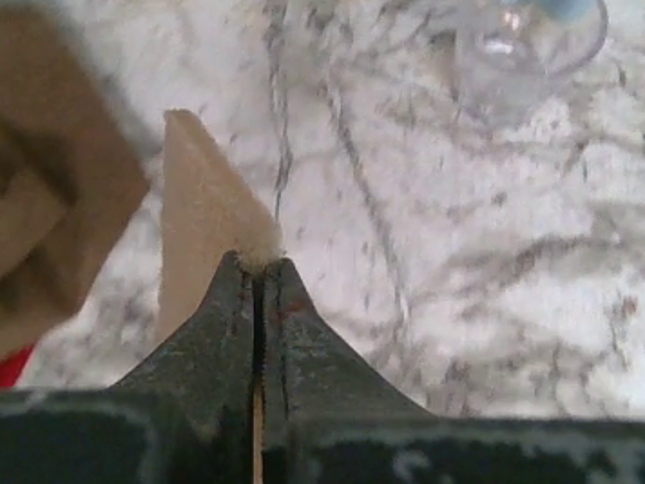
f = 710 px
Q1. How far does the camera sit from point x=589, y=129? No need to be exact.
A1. 370 mm.

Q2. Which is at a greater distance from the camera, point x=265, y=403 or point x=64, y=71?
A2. Point x=64, y=71.

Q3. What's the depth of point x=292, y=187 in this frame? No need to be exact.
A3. 366 mm.

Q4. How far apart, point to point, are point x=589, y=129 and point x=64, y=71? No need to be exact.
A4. 278 mm.

